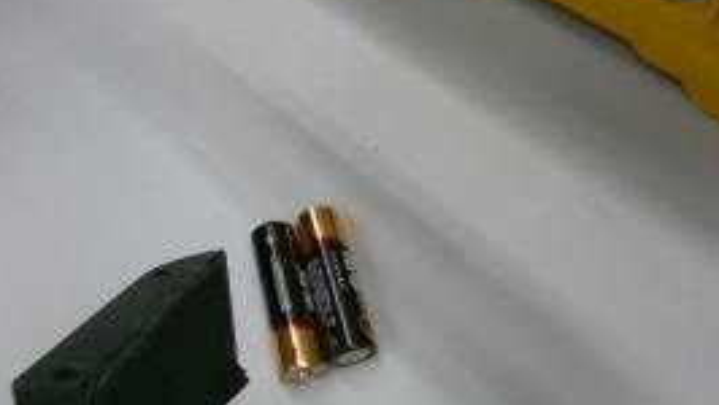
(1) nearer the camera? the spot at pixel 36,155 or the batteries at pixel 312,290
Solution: batteries at pixel 312,290
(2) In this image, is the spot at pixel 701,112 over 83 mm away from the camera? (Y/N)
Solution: Y
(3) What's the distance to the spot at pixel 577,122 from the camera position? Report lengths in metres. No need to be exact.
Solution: 0.20
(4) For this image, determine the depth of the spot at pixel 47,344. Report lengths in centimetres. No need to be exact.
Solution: 19
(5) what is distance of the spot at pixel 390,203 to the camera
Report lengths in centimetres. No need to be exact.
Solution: 20
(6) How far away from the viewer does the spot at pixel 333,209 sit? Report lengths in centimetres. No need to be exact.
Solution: 19
